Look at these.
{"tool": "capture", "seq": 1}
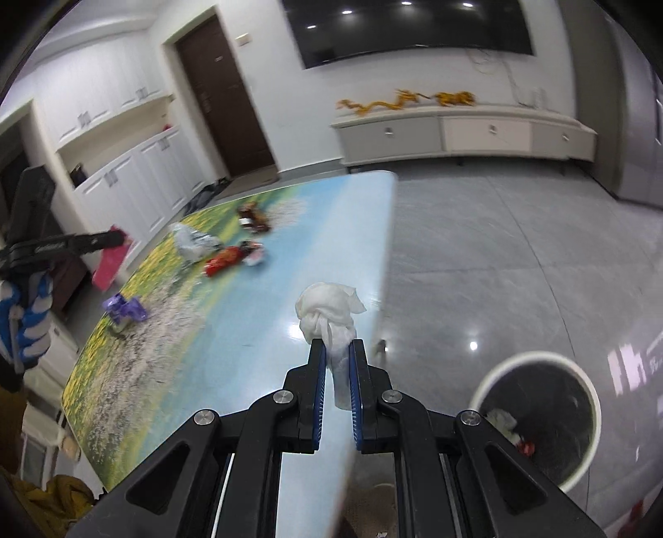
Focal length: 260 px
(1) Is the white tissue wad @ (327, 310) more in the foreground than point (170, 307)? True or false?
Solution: true
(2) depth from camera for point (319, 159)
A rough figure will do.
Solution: Around 180 centimeters.
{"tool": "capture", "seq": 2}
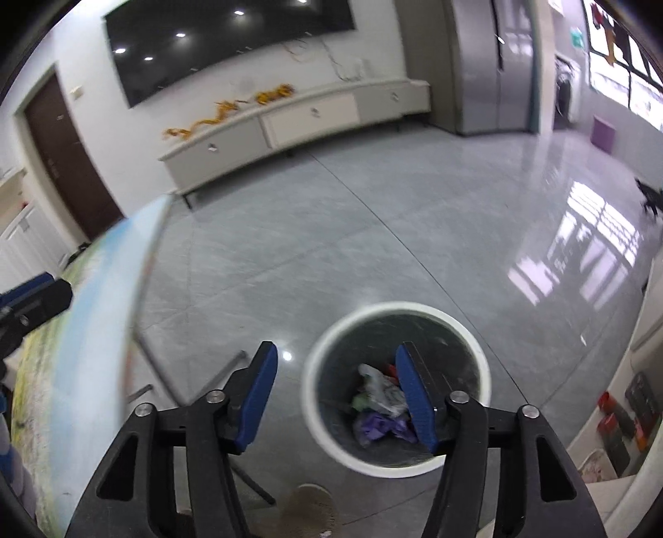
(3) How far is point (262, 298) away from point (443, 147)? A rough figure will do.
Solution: It comes to 134 centimeters.
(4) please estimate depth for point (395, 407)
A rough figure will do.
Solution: Looks like 40 centimeters.
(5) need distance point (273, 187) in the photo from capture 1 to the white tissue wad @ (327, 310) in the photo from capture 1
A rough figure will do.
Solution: Straight line: 205 centimeters.
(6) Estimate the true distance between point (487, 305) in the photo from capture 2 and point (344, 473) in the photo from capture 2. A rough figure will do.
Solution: I get 56 centimeters.
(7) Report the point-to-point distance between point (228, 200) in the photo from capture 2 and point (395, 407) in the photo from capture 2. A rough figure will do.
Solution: Around 134 centimeters.
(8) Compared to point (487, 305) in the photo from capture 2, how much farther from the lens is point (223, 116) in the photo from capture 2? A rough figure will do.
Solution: Something like 62 centimeters.
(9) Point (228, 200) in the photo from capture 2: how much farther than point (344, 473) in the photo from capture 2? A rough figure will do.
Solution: By about 88 centimeters.
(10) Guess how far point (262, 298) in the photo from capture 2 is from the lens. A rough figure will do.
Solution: Depth: 79 centimeters.
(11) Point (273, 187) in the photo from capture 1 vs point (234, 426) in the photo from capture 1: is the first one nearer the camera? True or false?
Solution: false
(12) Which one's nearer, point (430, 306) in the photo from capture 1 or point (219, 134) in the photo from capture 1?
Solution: Point (430, 306) in the photo from capture 1, by the look of it.
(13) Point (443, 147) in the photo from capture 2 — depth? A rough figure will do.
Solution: 130 centimeters.
